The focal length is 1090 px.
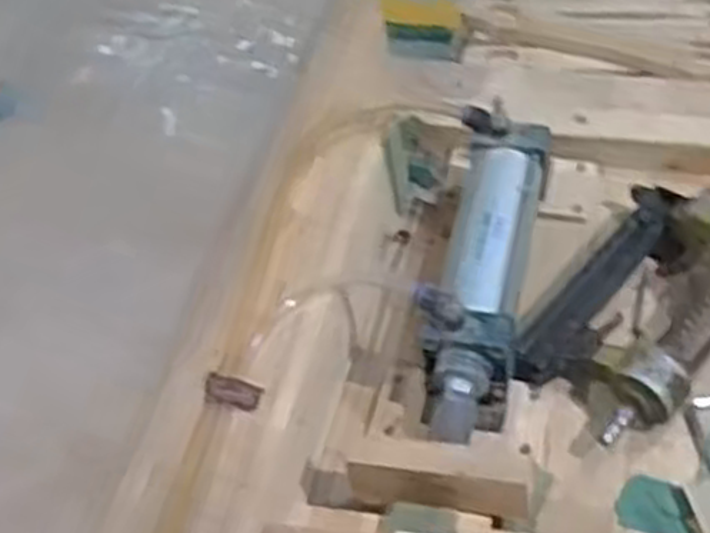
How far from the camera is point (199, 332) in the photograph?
688 millimetres

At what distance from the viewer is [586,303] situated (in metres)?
0.791

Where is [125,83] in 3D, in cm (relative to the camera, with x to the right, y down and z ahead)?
(-16.5, -13.2, 81.3)

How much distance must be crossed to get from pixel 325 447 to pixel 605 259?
0.249m

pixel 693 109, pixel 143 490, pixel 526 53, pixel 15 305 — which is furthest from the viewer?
pixel 526 53

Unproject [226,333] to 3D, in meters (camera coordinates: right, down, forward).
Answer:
(-0.081, 0.043, 0.711)

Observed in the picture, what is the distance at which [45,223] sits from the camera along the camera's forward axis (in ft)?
2.447

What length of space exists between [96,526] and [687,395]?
385 mm

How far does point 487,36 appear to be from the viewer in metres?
1.859

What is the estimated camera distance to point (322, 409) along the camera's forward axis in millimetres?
759

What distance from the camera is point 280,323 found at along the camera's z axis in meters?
0.738

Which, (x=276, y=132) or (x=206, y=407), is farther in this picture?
(x=276, y=132)

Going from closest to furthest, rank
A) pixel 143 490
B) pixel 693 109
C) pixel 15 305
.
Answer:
pixel 143 490
pixel 15 305
pixel 693 109

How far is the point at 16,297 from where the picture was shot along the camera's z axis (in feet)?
2.326

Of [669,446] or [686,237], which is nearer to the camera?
[669,446]

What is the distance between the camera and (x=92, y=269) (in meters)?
0.712

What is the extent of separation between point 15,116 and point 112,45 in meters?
0.090

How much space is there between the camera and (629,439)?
735mm

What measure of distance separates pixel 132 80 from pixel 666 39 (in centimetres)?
118.5

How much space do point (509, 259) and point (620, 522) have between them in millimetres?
200

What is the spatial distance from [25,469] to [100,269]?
0.492 feet

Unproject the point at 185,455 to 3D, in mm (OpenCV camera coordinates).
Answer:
(-101, 113, 668)

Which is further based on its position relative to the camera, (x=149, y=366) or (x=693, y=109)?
(x=693, y=109)
